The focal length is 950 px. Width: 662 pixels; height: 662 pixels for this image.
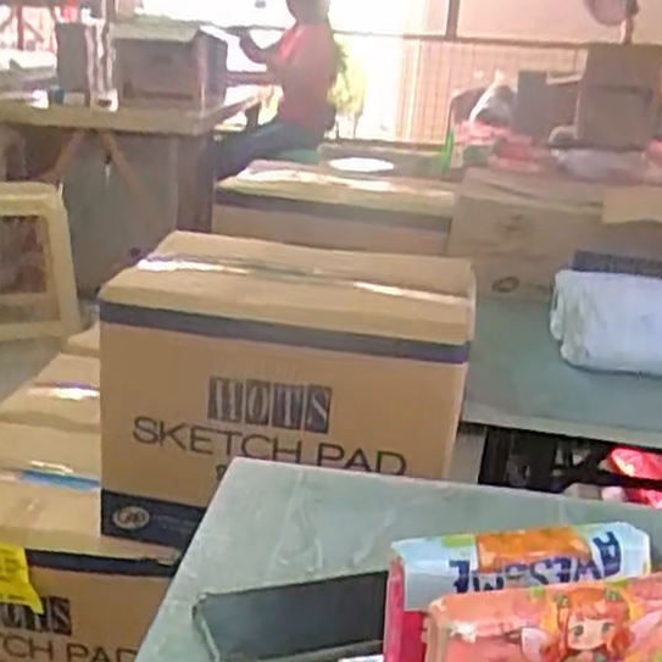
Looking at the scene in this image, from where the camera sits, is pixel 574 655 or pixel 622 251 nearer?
pixel 574 655

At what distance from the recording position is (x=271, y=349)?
1.252 meters

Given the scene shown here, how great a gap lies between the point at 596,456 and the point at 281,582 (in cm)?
93.1

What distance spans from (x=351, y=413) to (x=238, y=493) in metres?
0.427

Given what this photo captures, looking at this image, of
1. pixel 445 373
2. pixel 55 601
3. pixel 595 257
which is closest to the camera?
pixel 445 373

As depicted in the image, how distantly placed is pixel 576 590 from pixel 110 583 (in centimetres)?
98.0

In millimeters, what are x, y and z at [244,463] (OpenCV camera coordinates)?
(-80, 123, 873)

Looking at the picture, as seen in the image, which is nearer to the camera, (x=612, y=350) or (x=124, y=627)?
(x=124, y=627)

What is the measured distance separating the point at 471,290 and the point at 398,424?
0.318m

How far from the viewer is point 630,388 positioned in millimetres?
1604

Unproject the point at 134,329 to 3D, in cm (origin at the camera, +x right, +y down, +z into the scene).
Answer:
(-26.0, -0.2, 125.2)

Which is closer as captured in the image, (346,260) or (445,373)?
(445,373)

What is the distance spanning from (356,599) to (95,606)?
0.823 metres

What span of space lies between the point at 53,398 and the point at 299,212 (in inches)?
26.18

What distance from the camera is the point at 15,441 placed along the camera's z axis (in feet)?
6.052

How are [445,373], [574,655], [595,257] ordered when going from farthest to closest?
[595,257], [445,373], [574,655]

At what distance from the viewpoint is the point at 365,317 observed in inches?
50.08

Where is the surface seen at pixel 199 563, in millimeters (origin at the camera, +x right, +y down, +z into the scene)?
(-98, 173, 697)

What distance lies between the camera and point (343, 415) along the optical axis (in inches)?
48.75

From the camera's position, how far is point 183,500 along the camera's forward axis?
133.2 centimetres

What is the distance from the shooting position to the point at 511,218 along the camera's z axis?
2.050 m

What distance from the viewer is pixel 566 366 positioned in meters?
1.616

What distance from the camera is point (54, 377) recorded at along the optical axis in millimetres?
1957
